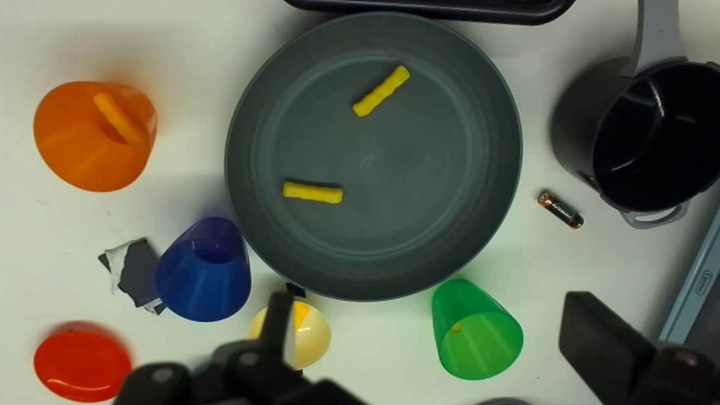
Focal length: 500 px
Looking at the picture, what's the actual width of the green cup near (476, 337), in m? About 0.10 metres.
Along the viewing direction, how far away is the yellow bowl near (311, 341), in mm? About 509 millimetres.
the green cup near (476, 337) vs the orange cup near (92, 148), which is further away The green cup.
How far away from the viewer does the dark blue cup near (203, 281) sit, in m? About 0.42 metres.
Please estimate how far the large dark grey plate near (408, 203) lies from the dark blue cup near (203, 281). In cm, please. About 20 centimetres.
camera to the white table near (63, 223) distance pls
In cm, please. About 46 centimetres.
